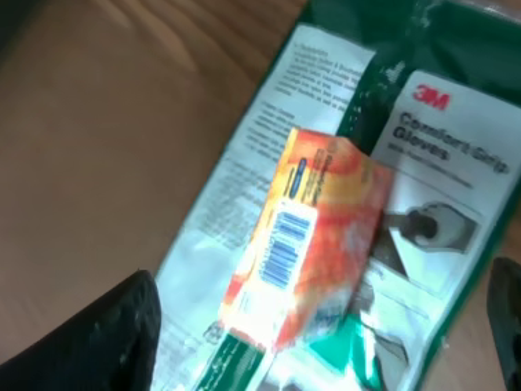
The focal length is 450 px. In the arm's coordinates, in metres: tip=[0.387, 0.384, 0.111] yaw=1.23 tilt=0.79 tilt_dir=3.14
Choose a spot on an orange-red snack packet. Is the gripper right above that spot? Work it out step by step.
Orange-red snack packet: at (297, 276)
Where the gripper would land: (389, 294)
Gap right in the image ~ -0.023 m
Gap up in the image ~ 0.007 m
Image right, in the arm's axes = (cos(yaw), sin(yaw)) = (cos(1.23), sin(1.23)) = (0.334, 0.942)
Image up, in the arm's axes = (-sin(yaw), cos(yaw)) = (-0.942, 0.334)
Move = gap right * image right + gap up * image up = -0.023 * (0.334, 0.942) + 0.007 * (-0.942, 0.334) = (-0.014, -0.019) m
New position = tip + move = (0.387, 0.384) + (-0.014, -0.019) = (0.373, 0.365) m
Length of the move = sqrt((-0.014)**2 + (-0.019)**2) = 0.024 m
Lined up (within 0.02 m)? 0.024 >= 0.02, so no
